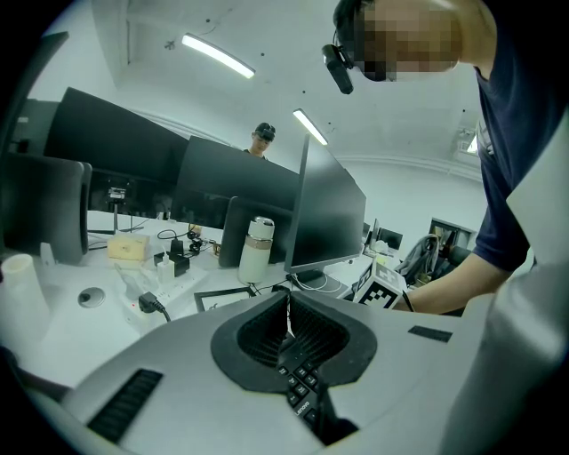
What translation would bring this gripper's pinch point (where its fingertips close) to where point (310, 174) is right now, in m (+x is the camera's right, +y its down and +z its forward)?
(0.050, -0.165, 0.172)

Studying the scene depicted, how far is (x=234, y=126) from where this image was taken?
2.61 meters

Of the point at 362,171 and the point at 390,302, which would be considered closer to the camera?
the point at 390,302

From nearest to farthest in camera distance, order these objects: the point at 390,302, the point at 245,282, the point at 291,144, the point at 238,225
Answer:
1. the point at 390,302
2. the point at 245,282
3. the point at 238,225
4. the point at 291,144

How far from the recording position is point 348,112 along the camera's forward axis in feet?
7.44

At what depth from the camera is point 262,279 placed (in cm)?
40.1

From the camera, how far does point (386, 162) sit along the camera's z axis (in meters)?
2.68

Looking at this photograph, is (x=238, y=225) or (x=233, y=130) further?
(x=233, y=130)

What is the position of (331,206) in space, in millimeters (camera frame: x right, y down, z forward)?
(129, -52, 358)

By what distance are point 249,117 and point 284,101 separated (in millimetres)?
943

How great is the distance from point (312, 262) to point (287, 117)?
154.01 inches

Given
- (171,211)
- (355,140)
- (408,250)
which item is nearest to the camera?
(171,211)

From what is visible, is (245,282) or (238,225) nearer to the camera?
(245,282)

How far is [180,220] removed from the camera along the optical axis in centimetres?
47.7

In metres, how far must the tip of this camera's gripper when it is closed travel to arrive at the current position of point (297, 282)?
0.39

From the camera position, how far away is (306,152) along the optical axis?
0.27 metres

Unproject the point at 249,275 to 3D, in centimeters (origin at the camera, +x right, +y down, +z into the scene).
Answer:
(-10.3, 14.9, 37.4)

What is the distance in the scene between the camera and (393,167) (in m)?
2.64

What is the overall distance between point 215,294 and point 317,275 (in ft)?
1.35

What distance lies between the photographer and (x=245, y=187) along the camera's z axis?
1.914 feet

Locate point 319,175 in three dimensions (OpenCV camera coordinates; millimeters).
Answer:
(84, -120, 306)

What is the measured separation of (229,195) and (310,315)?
1.878 ft

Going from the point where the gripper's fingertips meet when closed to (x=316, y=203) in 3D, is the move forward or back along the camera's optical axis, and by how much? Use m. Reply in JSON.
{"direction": "forward", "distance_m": 0.195}

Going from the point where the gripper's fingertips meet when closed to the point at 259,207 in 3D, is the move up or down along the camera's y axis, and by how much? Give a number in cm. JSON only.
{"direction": "up", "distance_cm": 11.5}

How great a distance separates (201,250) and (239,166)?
398 millimetres

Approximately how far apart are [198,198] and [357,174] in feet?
12.52

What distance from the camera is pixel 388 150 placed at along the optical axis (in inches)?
109.09
